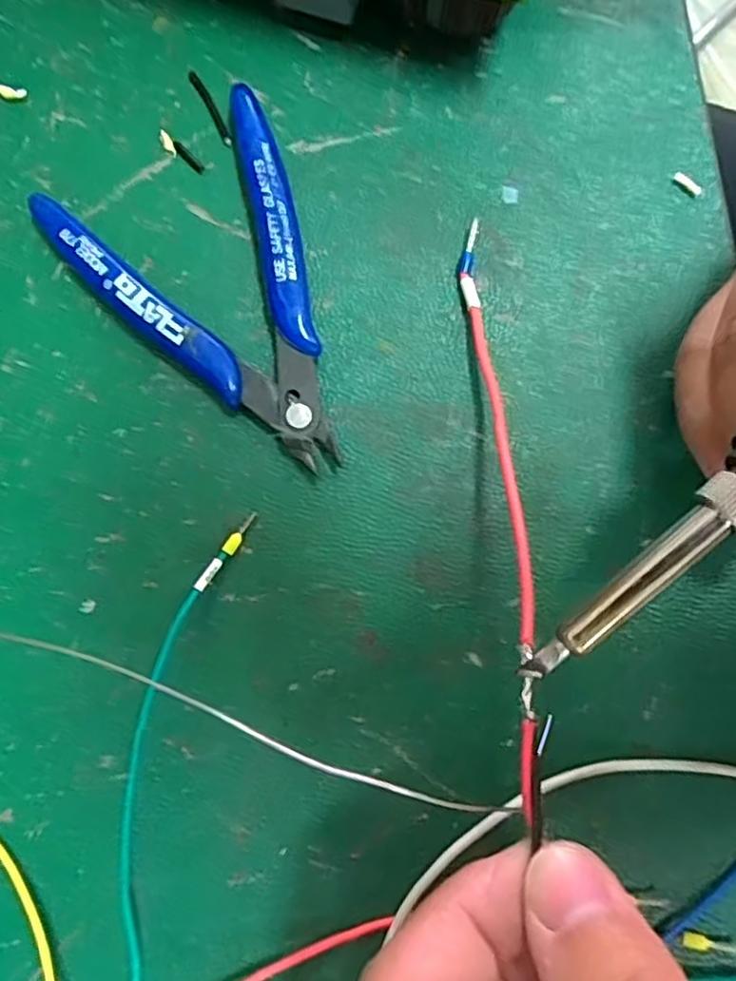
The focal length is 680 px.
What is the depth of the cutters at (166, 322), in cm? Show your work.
Endpoints: (30, 198), (338, 463)
Actual size: about 12.3 cm
Apparent size = sqrt((338 - 30)^2 + (463 - 198)^2) = 406 px
Depth = focal length * actual size / apparent size = 680 * 12.3 / 406 = 20.6 cm
